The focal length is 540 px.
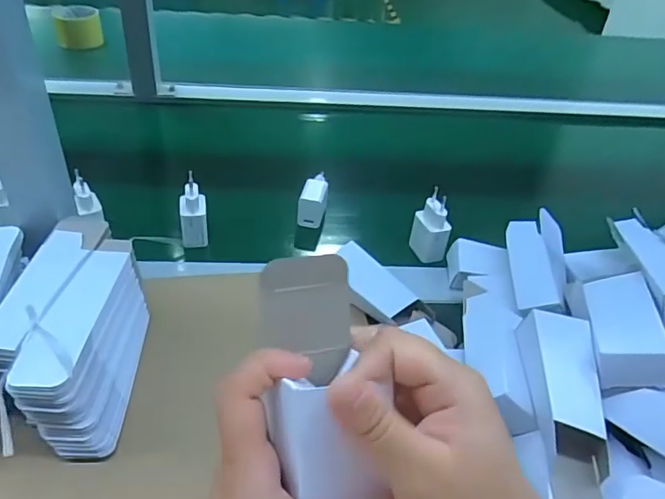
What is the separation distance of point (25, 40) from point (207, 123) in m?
0.472

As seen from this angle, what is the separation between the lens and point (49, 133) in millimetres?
432

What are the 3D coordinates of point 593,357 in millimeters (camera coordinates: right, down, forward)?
(181, 75, 387)

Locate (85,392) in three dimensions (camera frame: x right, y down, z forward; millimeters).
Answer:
(-169, 98, 356)

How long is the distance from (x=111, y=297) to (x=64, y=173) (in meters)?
0.138

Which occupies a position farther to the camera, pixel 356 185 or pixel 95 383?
pixel 356 185

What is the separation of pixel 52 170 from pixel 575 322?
43.7 centimetres

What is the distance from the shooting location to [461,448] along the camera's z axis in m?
0.207

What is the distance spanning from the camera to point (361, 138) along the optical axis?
1.980 metres

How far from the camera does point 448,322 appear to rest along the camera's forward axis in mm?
509

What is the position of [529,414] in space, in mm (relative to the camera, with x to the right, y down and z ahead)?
(135, 113, 379)

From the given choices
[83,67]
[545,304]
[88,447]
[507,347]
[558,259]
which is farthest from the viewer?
[83,67]

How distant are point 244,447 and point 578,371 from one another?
260 millimetres

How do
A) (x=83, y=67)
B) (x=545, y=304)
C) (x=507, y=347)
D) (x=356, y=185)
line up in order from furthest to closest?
(x=356, y=185) > (x=83, y=67) > (x=545, y=304) > (x=507, y=347)

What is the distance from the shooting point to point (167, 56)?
2.554 metres

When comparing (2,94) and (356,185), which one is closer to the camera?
(2,94)

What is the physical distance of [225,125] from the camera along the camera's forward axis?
0.857 m

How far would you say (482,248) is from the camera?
539mm

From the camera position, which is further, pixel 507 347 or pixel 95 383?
pixel 507 347

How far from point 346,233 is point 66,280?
5.676 ft

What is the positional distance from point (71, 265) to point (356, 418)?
302 millimetres

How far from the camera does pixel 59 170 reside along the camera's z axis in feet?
1.489

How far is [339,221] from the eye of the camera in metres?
2.130
